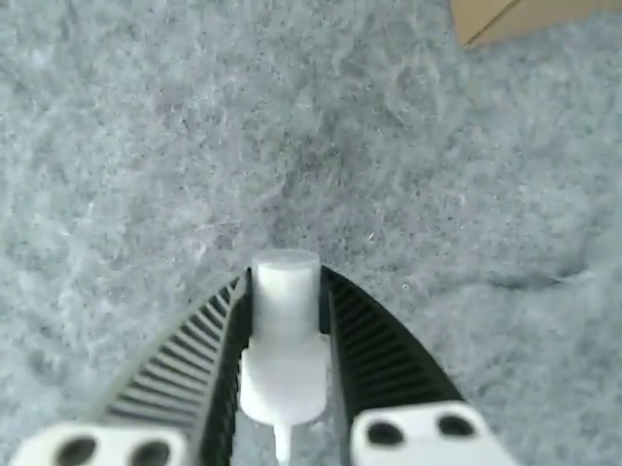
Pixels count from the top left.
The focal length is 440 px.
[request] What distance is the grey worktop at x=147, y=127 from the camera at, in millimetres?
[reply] It's roughly 168 millimetres from the lens.
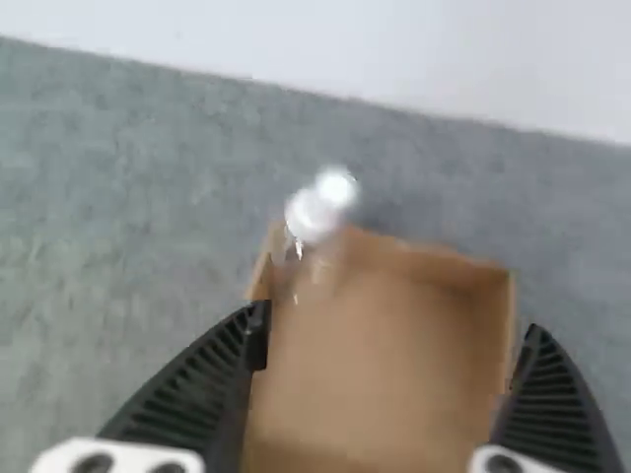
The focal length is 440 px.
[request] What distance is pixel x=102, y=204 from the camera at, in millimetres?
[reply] It's roughly 426 millimetres from the lens.
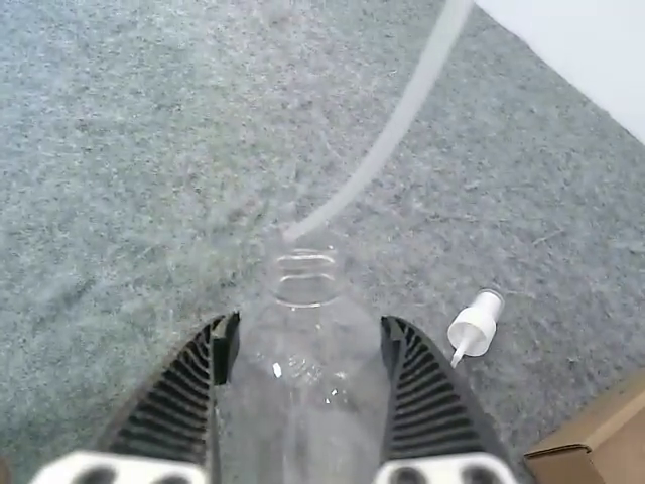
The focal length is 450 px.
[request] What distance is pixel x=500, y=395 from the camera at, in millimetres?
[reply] It's roughly 251 millimetres from the lens.
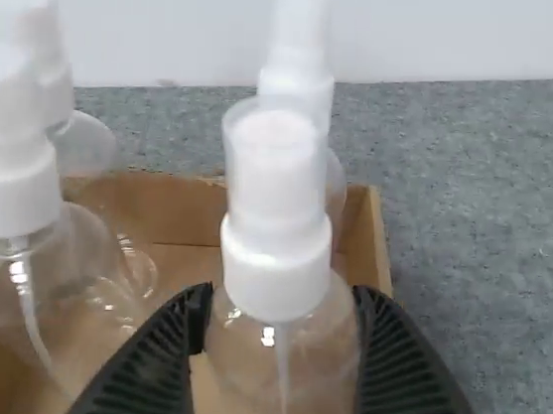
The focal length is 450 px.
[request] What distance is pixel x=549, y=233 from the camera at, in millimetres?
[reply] It's roughly 337 millimetres from the lens.
